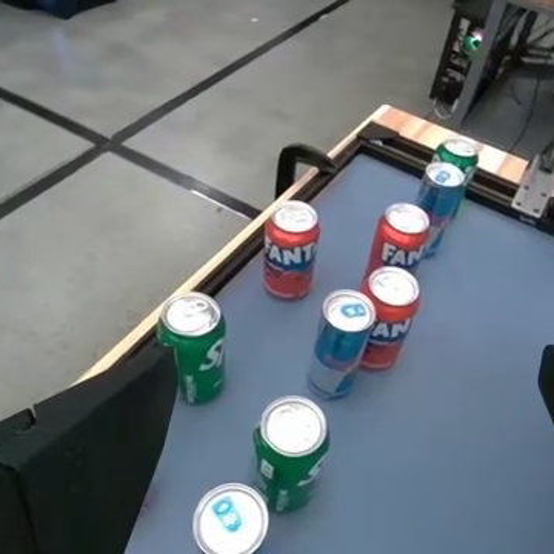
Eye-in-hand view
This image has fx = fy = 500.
left or right for the green can at [191, 323]
Answer: Left.
